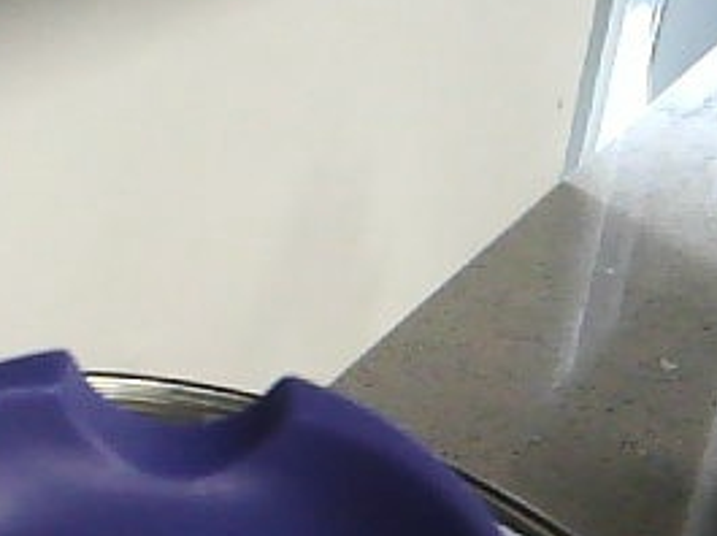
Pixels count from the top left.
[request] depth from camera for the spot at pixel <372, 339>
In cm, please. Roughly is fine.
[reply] 72 cm
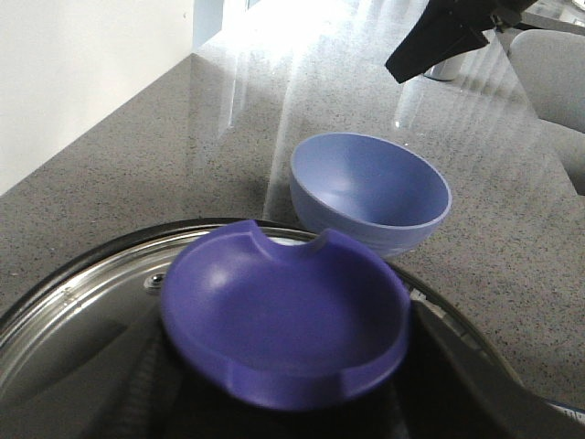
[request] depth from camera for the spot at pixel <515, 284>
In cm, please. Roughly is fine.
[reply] 44 cm
